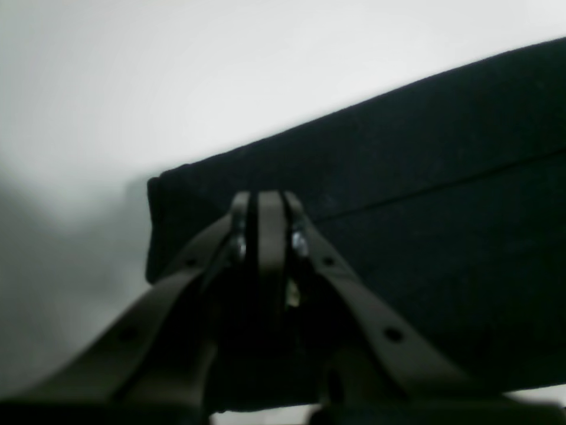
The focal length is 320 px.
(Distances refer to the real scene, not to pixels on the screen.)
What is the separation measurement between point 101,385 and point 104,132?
229mm

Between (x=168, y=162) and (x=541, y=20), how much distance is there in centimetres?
24.0

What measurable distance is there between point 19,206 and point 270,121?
0.212m

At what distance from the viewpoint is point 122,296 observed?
23.6cm

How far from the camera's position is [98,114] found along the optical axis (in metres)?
0.233

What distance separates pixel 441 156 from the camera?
0.587ft

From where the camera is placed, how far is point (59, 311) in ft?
0.797

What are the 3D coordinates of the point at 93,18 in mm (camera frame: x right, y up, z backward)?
(-141, 145, -230)

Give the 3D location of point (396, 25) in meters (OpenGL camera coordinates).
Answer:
(0.067, 0.112, -0.198)

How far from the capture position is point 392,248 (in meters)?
0.176

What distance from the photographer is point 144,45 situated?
22.6cm

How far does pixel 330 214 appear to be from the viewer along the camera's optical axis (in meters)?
0.180

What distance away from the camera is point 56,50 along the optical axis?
235 mm

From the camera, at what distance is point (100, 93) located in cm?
23.2

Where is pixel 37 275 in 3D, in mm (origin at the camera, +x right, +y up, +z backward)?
(-198, -50, -243)

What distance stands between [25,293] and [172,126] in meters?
0.183

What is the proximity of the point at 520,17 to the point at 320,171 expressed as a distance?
14.1 centimetres

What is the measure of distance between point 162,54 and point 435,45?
17.9cm
